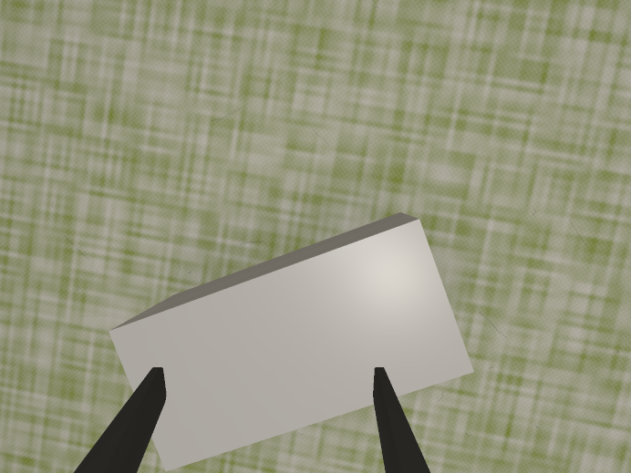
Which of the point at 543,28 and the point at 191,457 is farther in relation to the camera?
the point at 543,28

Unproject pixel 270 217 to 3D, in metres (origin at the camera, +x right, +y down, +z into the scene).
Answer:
(-0.017, -0.007, 0.182)

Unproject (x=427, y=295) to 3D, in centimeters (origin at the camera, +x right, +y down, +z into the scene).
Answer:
(3.1, 1.6, 13.0)

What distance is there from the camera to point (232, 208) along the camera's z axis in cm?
18.3

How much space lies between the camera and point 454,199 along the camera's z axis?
17.6cm

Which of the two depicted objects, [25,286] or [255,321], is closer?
[255,321]

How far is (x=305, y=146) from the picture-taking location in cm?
17.9

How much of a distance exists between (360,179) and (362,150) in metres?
0.011

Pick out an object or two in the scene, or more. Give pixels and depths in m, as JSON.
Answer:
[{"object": "block", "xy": [294, 340], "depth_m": 0.134}]

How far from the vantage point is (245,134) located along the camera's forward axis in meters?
0.180

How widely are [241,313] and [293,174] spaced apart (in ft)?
0.215

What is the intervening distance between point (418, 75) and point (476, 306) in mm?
89

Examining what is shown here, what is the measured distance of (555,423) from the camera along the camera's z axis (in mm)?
181

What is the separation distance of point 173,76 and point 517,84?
0.417ft

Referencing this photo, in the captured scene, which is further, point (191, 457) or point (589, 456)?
point (589, 456)

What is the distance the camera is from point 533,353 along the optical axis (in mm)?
179

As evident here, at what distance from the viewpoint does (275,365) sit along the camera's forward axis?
135 mm

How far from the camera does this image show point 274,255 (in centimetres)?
18.3
